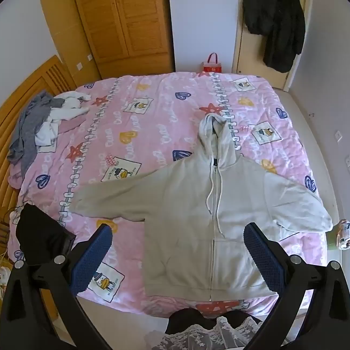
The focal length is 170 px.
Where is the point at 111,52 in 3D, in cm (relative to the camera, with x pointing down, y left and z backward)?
(-153.5, 77.9, -155.5)

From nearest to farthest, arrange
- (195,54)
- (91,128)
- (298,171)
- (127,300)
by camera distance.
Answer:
1. (127,300)
2. (298,171)
3. (91,128)
4. (195,54)

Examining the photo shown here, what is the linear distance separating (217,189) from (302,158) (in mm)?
577

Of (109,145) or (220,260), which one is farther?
(109,145)

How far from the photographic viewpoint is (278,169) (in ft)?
2.482

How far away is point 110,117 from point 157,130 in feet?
1.307

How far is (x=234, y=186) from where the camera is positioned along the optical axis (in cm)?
73.6

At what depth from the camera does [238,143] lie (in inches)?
33.99

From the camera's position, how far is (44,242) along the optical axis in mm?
551

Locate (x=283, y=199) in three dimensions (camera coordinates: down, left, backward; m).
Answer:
(0.116, -0.521, -0.668)

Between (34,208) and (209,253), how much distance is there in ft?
3.034

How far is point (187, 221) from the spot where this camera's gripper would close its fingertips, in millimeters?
573

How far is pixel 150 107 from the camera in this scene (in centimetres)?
107.4

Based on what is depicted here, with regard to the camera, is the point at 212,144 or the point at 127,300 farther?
the point at 212,144

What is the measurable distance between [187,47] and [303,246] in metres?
2.247

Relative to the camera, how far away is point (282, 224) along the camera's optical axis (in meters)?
0.611

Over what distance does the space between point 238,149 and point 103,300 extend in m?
1.001

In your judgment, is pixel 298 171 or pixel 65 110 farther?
pixel 65 110

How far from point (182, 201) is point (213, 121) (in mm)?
486

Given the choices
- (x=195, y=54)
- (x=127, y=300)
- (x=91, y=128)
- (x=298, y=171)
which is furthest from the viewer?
(x=195, y=54)

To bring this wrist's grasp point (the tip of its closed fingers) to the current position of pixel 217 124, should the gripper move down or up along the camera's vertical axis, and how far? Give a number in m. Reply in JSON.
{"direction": "up", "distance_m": 0.321}

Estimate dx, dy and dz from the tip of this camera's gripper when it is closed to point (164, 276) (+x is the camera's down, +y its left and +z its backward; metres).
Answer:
(0.364, 0.040, -0.447)

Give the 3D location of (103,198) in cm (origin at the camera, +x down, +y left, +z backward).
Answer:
(11.4, 34.8, -75.6)

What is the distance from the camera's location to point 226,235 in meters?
0.634

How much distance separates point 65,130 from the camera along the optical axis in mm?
994

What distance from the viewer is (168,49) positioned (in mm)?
1566

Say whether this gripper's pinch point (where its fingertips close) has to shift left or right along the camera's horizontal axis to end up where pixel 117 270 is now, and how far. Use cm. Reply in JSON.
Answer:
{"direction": "left", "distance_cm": 24.3}
